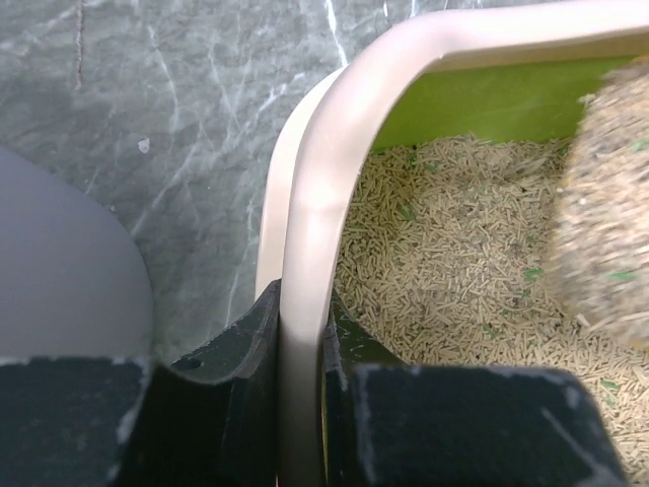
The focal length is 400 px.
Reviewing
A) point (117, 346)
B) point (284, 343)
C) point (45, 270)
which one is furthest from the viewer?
point (117, 346)

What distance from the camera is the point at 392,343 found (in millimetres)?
230

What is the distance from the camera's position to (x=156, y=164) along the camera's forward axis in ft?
0.893

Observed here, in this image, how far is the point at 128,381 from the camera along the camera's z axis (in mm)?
34

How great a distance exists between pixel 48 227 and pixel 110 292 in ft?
0.168

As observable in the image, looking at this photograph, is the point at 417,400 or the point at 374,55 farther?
the point at 374,55

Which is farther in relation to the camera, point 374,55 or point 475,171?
point 475,171

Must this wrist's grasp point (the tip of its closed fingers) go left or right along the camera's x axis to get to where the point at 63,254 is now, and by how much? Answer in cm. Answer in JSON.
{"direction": "left", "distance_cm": 11.4}

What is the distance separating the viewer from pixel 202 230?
0.266 meters

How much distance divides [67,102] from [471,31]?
27.8 cm

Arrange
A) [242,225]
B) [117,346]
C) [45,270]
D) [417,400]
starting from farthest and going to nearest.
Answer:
1. [242,225]
2. [117,346]
3. [45,270]
4. [417,400]

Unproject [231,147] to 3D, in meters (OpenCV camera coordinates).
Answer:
(-0.063, -0.068, 0.273)

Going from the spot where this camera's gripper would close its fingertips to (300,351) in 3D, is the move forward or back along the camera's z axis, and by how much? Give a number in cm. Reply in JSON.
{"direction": "back", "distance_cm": 4.0}

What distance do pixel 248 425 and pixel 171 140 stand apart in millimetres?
251

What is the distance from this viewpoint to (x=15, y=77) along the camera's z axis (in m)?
0.283

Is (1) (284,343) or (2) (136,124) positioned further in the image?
(2) (136,124)

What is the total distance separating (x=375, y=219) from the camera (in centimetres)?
23.1

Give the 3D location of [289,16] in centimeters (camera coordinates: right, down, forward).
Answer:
(-2.4, -16.7, 28.6)

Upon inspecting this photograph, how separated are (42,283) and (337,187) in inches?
5.23

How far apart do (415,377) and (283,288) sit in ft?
0.272

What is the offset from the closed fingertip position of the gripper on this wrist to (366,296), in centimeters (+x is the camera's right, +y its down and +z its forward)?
(3.1, 1.1, 8.0)

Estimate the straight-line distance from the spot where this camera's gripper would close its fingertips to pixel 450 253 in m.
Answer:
0.118

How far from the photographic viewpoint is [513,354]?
23.5 centimetres

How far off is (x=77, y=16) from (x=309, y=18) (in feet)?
0.561

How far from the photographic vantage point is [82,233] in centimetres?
20.6

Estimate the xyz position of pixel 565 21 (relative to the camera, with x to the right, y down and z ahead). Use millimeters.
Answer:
(79, -73, 128)

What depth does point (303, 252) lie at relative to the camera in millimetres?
113
